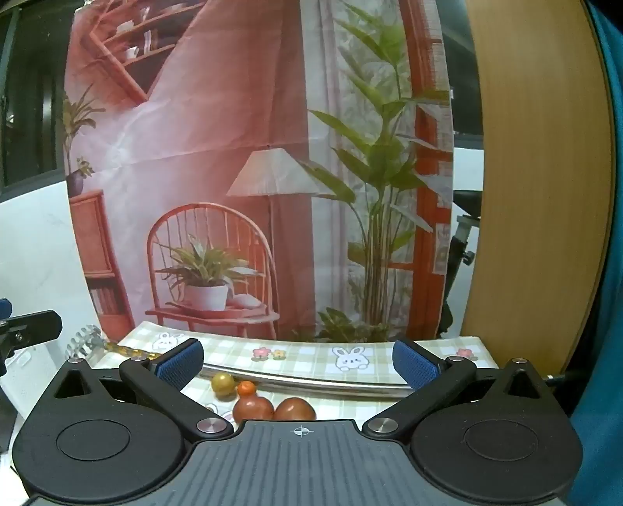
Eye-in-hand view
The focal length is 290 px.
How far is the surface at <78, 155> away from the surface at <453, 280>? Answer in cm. 144.9 cm
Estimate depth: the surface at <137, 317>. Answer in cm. 92.1 cm
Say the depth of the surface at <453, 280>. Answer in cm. 102.5 cm
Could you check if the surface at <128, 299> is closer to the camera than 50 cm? No
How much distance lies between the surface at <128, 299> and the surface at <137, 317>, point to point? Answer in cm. 7.2 cm
